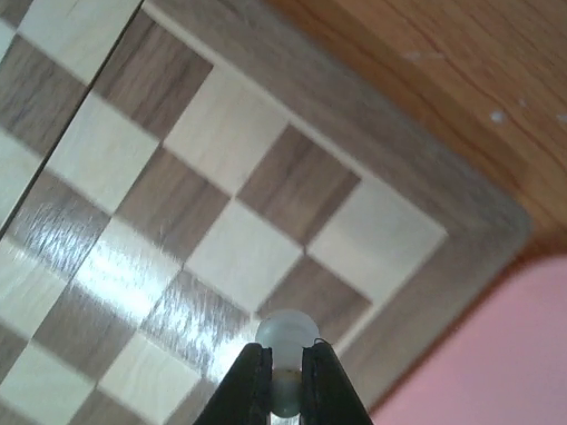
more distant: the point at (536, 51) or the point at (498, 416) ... The point at (498, 416).
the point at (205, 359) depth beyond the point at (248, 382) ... 3.5 inches.
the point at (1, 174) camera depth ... 5.9 inches.
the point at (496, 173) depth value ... 6.3 inches.
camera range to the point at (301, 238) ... 5.7 inches.
